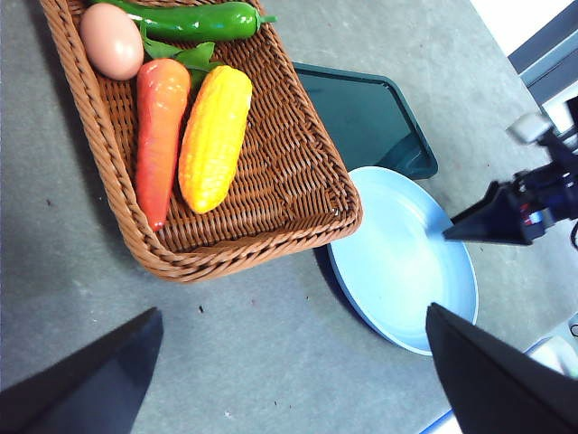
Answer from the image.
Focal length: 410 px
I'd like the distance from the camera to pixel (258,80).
40cm.
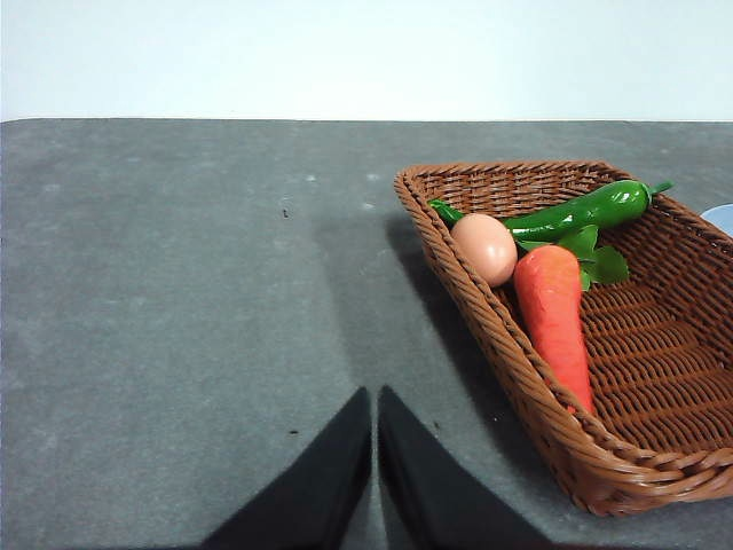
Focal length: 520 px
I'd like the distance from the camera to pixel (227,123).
68cm.
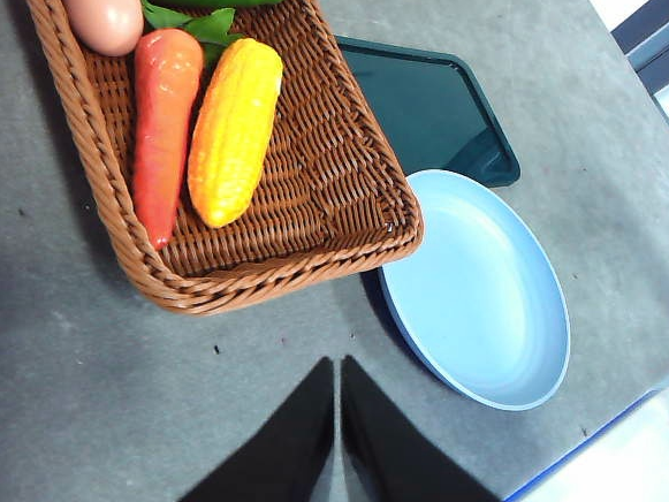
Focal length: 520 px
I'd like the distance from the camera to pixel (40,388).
25cm.
